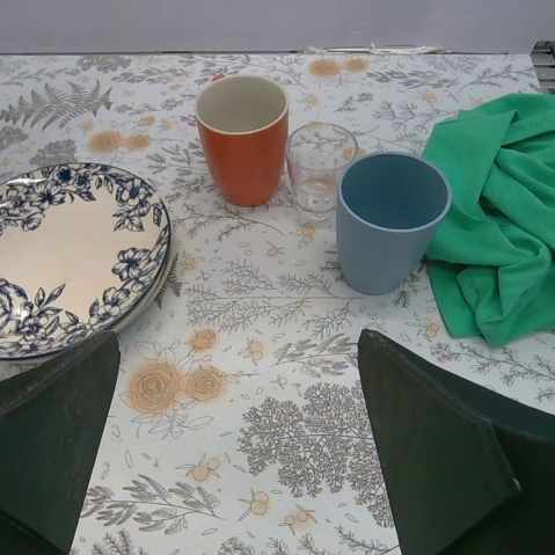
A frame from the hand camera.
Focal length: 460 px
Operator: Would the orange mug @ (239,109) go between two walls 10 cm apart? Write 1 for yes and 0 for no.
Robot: 1
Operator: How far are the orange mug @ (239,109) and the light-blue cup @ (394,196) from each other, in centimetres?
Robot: Just about 17 cm.
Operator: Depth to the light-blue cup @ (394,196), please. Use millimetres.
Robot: 361 mm, roughly.
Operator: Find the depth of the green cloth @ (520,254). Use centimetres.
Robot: 32 cm, roughly.
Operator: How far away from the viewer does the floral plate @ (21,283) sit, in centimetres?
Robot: It's about 39 cm away.
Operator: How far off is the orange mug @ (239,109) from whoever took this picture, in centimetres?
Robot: Roughly 42 cm.
